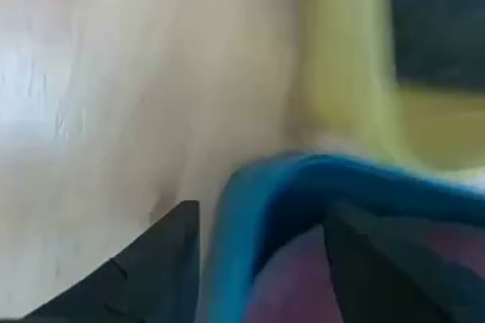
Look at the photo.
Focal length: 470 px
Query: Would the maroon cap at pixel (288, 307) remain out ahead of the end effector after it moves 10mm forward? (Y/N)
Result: Y
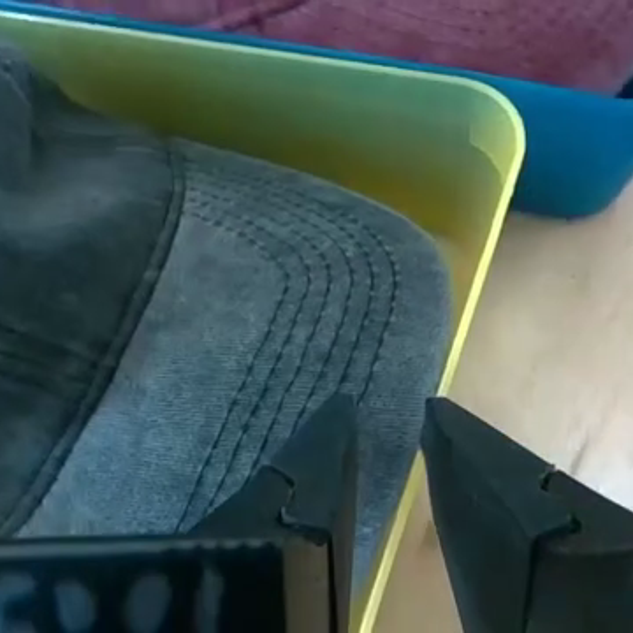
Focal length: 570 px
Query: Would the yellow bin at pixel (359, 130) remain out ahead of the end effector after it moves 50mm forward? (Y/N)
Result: Y
